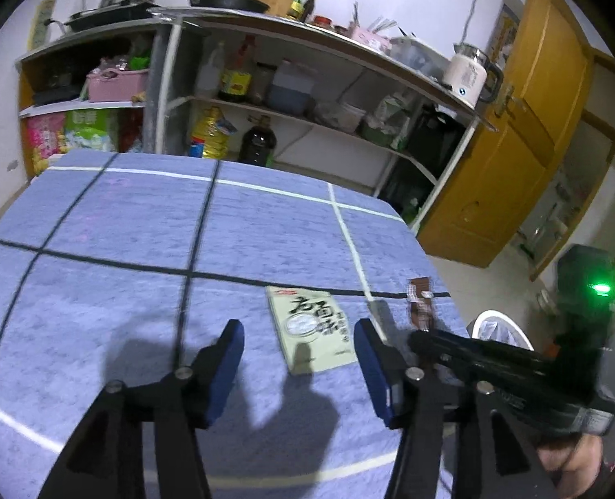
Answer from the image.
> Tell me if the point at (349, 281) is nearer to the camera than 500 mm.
yes
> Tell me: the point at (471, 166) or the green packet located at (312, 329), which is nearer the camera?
the green packet located at (312, 329)
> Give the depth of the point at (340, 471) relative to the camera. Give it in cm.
11.0 cm
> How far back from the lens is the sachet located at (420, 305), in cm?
17.9 cm
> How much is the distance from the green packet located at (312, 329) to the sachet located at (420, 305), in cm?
8.6 cm
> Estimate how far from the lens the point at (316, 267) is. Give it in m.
0.243 m
